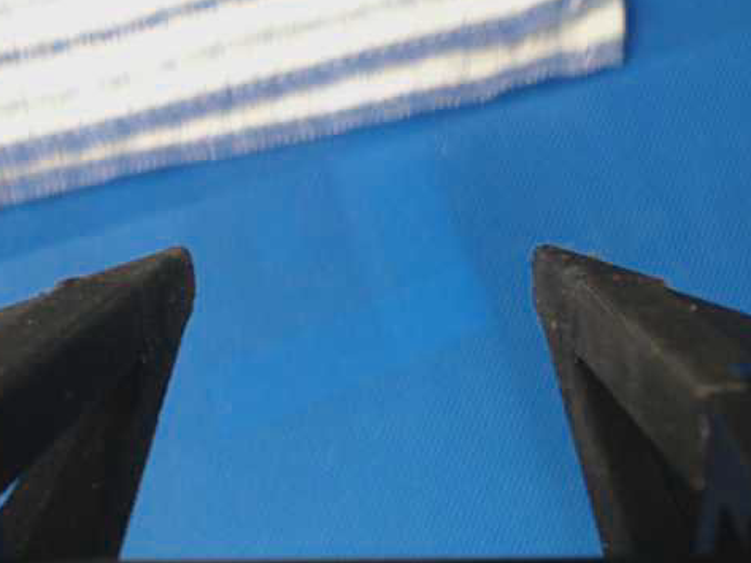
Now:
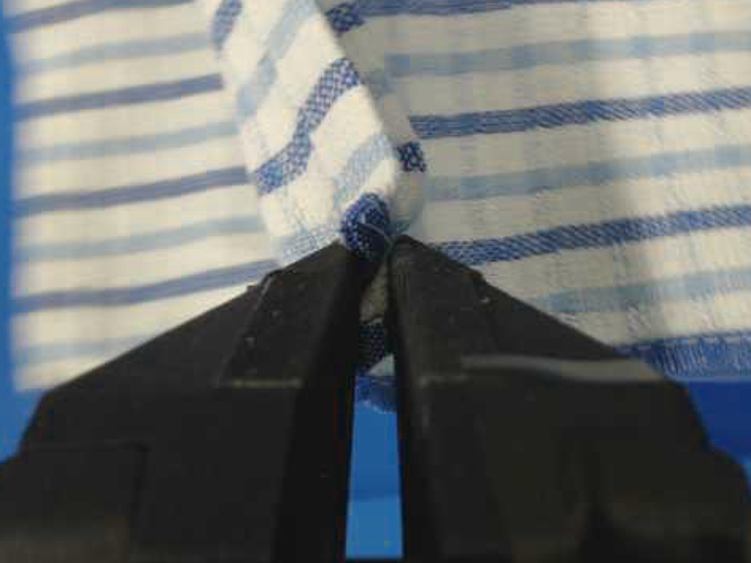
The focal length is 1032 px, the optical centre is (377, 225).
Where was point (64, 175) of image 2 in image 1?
out of view
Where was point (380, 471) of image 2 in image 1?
out of view
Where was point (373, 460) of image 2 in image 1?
out of view
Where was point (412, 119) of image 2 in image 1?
out of view
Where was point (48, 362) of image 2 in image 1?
out of view
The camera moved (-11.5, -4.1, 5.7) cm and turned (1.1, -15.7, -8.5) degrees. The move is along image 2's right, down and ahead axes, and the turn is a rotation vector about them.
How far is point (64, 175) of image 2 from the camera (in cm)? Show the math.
In image 1: out of view, so can't triangulate
Depth by eye ≈ 25.5 cm
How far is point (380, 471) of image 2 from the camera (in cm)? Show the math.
In image 1: out of view, so can't triangulate
Depth by eye ≈ 23.3 cm
